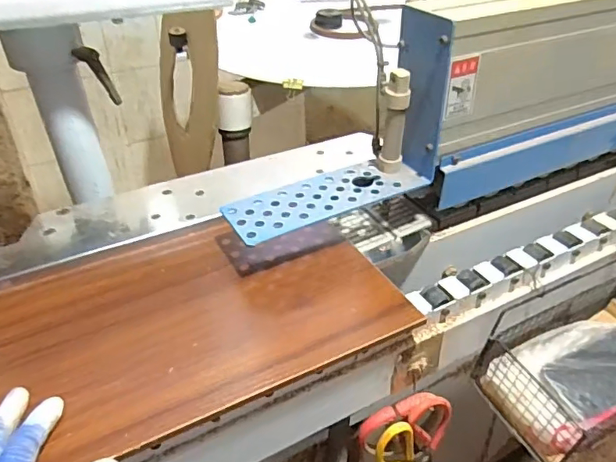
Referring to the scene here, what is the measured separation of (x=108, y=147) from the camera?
7.288ft

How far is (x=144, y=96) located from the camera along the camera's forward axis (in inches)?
86.20

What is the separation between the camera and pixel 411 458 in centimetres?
60.0

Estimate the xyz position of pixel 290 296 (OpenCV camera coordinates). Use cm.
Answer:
(-1.8, 6.8, 54.0)

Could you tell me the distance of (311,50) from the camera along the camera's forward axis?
3.994 feet

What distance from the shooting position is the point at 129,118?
2.224 metres

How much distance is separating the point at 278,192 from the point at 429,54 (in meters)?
0.216

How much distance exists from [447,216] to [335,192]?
6.19 inches

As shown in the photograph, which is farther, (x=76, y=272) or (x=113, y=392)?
(x=76, y=272)

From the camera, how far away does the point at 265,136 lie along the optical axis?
107.07 inches

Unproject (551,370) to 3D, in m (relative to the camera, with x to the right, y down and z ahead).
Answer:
(0.297, 0.170, 0.632)

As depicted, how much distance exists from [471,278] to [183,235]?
0.326 meters

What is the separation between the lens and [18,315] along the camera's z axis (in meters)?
0.498

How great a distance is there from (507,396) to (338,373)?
0.232 meters

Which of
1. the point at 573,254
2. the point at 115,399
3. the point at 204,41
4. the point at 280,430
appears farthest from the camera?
the point at 204,41

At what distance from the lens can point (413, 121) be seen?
58.1 cm

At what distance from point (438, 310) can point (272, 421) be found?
19.8cm

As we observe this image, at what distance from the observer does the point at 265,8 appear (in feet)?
4.770

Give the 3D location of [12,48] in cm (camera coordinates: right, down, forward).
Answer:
(-34.9, -21.6, 62.1)

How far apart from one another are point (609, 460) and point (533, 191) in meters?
1.057

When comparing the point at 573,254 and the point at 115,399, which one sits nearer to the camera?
the point at 115,399

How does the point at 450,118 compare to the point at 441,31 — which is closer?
the point at 441,31

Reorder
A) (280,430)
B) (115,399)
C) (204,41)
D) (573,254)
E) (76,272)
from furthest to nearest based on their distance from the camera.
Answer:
1. (204,41)
2. (573,254)
3. (76,272)
4. (280,430)
5. (115,399)
